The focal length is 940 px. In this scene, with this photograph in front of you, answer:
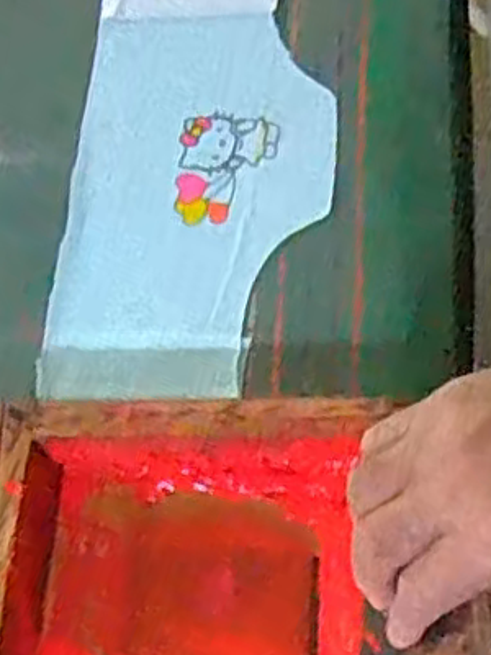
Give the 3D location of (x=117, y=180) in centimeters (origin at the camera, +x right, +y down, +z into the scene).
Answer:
(-8.2, -9.1, 61.5)

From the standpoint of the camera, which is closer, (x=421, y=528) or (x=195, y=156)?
(x=421, y=528)

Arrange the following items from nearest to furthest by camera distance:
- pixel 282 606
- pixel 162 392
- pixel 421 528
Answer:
pixel 421 528 → pixel 282 606 → pixel 162 392

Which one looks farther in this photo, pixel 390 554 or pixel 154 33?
pixel 154 33

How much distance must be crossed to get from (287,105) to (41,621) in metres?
0.357

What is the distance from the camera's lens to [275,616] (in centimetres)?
48.3

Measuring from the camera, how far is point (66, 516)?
0.505 meters

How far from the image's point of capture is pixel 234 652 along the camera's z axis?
48.0 centimetres

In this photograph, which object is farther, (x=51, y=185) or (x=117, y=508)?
(x=51, y=185)

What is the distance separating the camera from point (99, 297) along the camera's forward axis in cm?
58.0

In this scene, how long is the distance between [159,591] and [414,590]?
167mm

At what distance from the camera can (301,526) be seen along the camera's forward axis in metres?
0.497

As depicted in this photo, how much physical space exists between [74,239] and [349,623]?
29.1 cm

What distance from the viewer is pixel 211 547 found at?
50.1 cm

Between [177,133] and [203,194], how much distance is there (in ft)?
0.154

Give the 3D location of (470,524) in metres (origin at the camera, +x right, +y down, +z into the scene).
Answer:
(0.088, 0.077, 0.356)

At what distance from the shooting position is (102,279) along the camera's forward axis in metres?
0.586

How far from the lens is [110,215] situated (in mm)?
606

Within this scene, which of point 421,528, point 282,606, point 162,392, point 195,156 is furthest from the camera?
point 195,156

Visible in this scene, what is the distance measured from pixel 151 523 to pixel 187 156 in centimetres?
24.5

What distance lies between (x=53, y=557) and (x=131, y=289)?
0.173m

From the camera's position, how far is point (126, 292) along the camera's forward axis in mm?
582

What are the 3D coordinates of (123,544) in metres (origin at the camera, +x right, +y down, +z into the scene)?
(-0.067, 0.119, 0.503)
